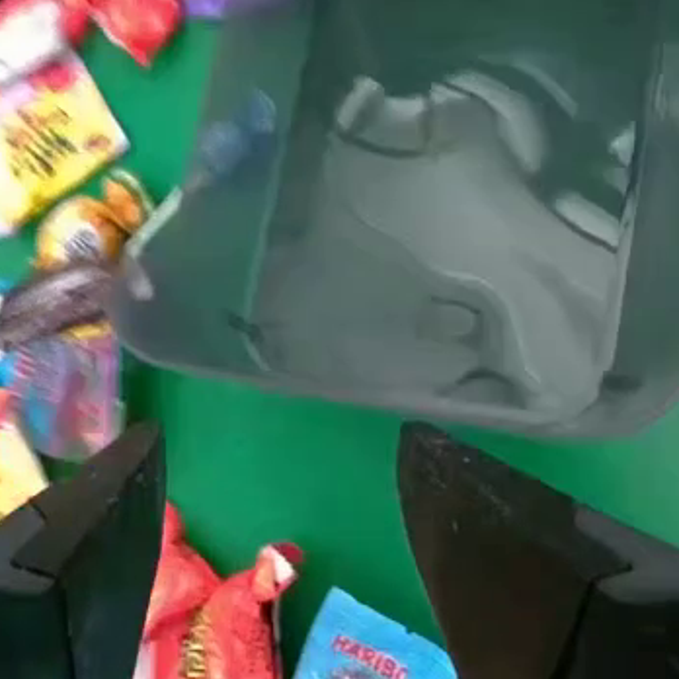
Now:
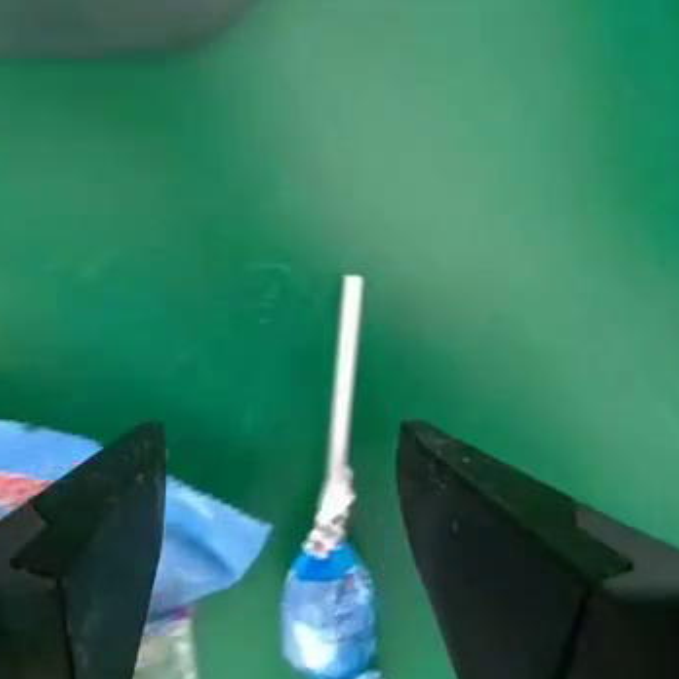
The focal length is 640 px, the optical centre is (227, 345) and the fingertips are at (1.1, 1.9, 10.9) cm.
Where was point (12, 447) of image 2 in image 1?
[394, 639]
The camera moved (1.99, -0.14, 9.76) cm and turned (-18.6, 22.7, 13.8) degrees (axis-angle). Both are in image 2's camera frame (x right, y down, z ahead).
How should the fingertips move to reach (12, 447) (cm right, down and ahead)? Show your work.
Same point in image 1: (394, 639)
Lens distortion: small
With the camera's turn undone = (394, 639) rotated by (18.6, -22.7, -13.8) degrees = (168, 394)
Parallax in x = 168 − 12 = 156 px
Pixels from centre = 168 − 227 = -59 px
Depth = (focal length × move right − pixels from centre × move ahead) / parallax = (640 × 1.99 − (-59) × 9.76) / 156 = (1273.6 − (-575.84)) / 156 = 1849.44 / 156 = 11.9 cm
Right of the camera = (x − centre x) × depth / focal length = (12 − 227) × 11.9 / 640 = -4.0 cm
Down from the camera = (y − centre y) × depth / focal length = (447 − 345) × 11.9 / 640 = 1.9 cm
Offset = (right, down, depth) − fingertips = (-4.0, 1.9, 11.9) − (1.1, 1.9, 10.9) = (-5.1, 0.0, 1.0) cm
If I closed now, would that point be between the fingertips? no
